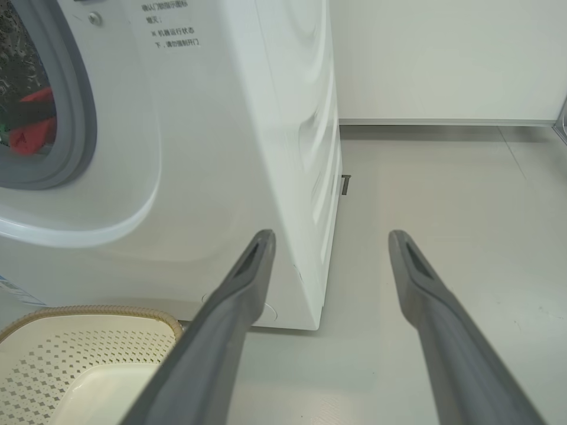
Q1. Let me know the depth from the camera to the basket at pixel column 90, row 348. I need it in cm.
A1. 43.6 centimeters

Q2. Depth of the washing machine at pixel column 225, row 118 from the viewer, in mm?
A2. 198 millimeters

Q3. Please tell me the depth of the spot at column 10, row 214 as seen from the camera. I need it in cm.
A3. 37.5 centimeters

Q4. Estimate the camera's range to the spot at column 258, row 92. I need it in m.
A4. 0.195 meters

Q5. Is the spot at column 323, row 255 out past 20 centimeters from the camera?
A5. yes

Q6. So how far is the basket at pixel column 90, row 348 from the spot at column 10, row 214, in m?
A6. 0.209 meters

